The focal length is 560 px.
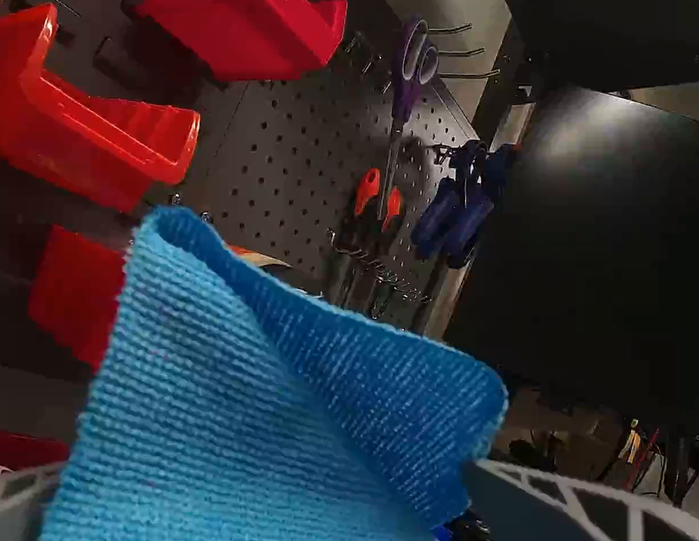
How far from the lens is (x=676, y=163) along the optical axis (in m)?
0.66

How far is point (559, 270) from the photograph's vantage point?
26.37 inches

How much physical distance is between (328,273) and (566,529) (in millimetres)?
609

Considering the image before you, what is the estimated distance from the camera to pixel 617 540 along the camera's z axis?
0.08 m

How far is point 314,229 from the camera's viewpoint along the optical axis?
65.5 centimetres

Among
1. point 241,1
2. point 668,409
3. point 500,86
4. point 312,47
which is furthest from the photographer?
point 500,86

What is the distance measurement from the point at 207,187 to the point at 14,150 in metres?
0.27

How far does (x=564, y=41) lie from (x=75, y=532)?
98.5 centimetres

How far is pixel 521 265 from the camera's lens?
26.84 inches

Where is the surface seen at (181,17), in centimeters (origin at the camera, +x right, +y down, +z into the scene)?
(-12.4, -19.4, 41.1)

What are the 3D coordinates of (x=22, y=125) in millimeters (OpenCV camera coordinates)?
(-156, -72, 249)

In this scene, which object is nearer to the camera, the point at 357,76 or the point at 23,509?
the point at 23,509

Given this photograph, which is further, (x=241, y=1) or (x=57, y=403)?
(x=57, y=403)

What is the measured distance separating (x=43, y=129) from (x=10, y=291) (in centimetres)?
19.9

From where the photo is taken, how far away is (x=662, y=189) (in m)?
0.66

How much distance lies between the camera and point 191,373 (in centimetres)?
10.5

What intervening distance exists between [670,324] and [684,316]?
0.059ft

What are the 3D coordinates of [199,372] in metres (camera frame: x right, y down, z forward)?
(-0.029, 0.020, 0.106)

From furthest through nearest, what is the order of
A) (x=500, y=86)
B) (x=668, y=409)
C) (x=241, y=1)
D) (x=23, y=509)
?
(x=500, y=86)
(x=668, y=409)
(x=241, y=1)
(x=23, y=509)

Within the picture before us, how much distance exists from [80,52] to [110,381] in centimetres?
39.5

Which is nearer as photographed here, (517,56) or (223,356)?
(223,356)

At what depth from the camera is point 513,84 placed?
3.153ft

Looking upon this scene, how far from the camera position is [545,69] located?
97.5cm
